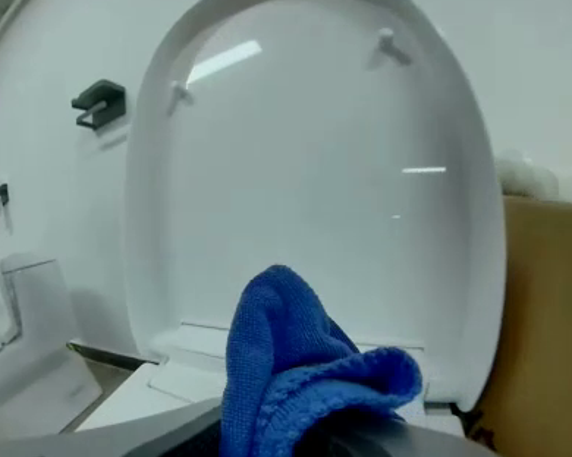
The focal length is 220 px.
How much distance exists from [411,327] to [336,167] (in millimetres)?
179

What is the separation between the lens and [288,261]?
0.781 feet

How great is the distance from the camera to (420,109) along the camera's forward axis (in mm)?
209

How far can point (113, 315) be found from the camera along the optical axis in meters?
0.72

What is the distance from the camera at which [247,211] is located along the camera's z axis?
255 millimetres

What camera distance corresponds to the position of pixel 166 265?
0.915 feet

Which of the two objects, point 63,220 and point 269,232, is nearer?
point 269,232

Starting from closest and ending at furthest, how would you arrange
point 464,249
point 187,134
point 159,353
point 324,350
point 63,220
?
point 324,350
point 464,249
point 159,353
point 187,134
point 63,220

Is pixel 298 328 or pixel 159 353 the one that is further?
pixel 159 353

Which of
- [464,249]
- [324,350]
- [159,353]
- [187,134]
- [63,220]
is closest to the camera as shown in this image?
[324,350]

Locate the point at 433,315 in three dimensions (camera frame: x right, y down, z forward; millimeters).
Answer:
(151, 79, 191)

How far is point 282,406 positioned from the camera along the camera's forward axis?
0.203ft

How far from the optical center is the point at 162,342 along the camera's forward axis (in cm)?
23.9

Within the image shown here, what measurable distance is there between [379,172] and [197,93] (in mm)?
255

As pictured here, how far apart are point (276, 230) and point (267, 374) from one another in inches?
7.10

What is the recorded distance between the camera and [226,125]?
0.27 meters

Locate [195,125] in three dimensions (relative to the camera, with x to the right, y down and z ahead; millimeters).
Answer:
(-115, -143, 280)

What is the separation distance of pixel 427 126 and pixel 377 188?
0.08m

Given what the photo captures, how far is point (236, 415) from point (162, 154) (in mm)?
330

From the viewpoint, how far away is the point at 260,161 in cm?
25.3

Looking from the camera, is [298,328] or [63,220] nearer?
[298,328]

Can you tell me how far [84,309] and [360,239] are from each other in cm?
122.0

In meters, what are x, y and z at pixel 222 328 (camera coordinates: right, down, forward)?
(-0.081, 0.127, 0.253)
